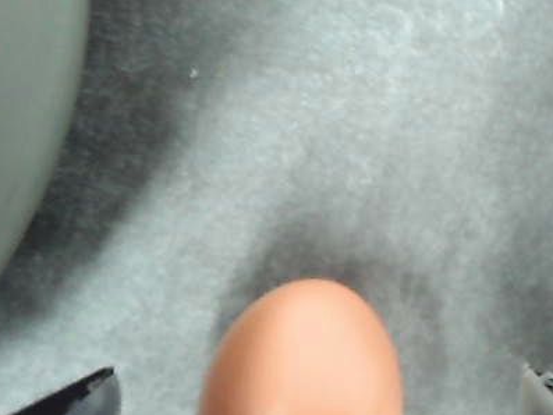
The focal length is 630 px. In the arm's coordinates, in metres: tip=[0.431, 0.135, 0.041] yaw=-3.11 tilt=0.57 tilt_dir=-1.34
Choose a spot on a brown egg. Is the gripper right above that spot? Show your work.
Brown egg: pixel (301, 398)
Going straight down, the gripper lands at: (332, 385)
Gap right in the image: about -0.004 m
Gap up in the image: about -0.003 m
Image right, in the arm's axes = (cos(yaw), sin(yaw)) = (cos(-3.11), sin(-3.11)) = (-1.000, -0.032)
Image up, in the arm's axes = (-sin(yaw), cos(yaw)) = (0.032, -1.000)
Move = gap right * image right + gap up * image up = -0.004 * (-1.000, -0.032) + (-0.003) * (0.032, -1.000) = (0.004, 0.003) m
Target = tip + move = (0.431, 0.135) + (0.004, 0.003) = (0.435, 0.138) m
Length of the move = sqrt(0.004^2 + 0.003^2) = 0.005 m
Lined up (within 0.02 m)? 0.005 < 0.02, so yes
